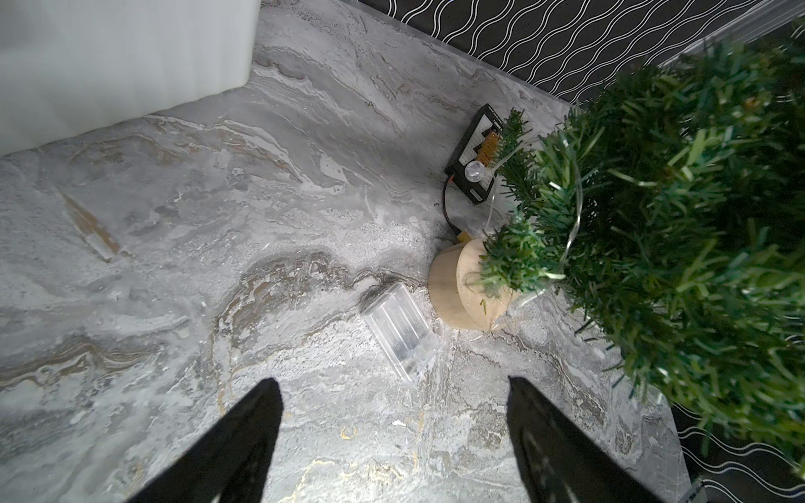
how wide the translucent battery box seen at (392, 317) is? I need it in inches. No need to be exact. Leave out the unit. 2
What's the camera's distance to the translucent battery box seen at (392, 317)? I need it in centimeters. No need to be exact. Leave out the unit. 27
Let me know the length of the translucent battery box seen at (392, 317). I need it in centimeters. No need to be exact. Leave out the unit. 8
